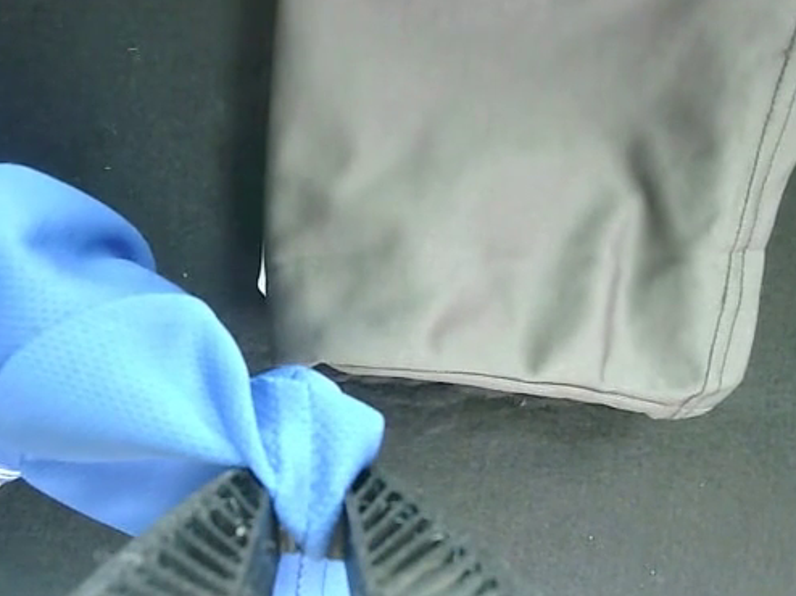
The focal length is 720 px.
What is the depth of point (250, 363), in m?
0.275
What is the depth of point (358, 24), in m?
0.260
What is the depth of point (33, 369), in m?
0.124
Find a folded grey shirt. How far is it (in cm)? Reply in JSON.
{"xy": [524, 179], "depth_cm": 26.9}
